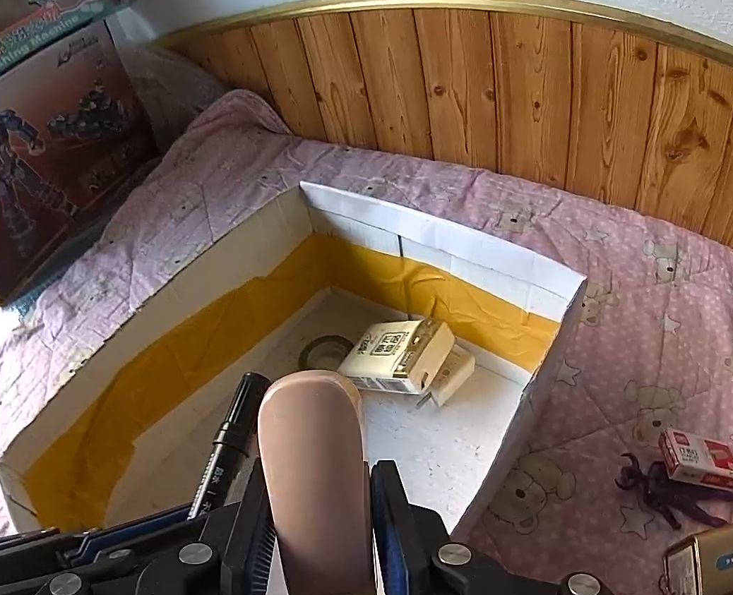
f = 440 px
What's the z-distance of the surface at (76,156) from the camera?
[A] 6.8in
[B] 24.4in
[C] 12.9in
B
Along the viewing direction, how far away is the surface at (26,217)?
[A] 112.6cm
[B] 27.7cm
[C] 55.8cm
C
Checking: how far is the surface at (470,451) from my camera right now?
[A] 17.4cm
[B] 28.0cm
B
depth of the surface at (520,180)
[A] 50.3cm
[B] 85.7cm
A
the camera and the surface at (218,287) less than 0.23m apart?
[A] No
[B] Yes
A
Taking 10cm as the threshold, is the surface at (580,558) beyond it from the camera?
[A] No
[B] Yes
B
